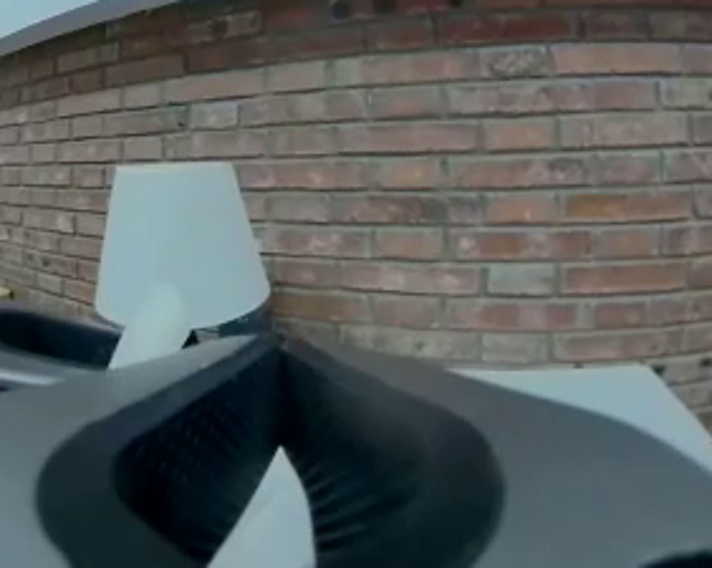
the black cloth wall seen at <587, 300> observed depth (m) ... not visible
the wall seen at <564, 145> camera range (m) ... 0.536
